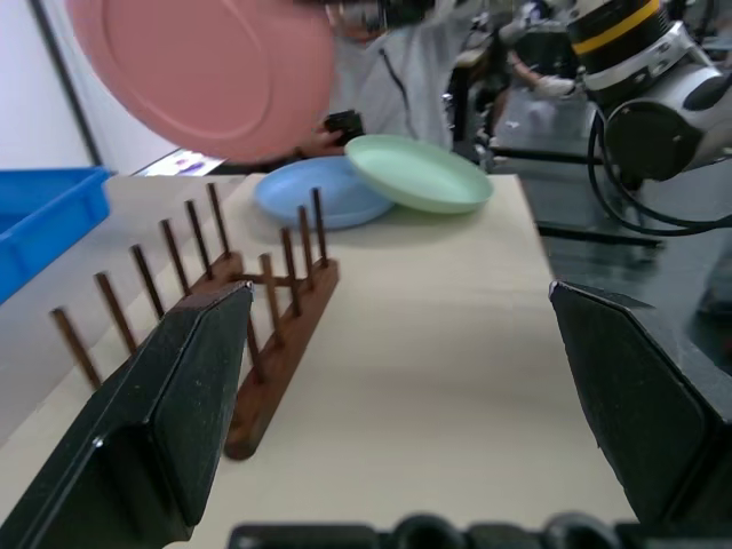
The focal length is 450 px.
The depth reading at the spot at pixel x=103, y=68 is 324 mm.
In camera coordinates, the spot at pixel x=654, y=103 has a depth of 314 mm.
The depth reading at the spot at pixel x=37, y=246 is 479 mm.
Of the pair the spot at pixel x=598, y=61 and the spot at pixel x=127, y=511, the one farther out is the spot at pixel x=598, y=61.
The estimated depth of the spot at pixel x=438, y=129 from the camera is 1143 mm.
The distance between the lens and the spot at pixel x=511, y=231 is 506 mm.
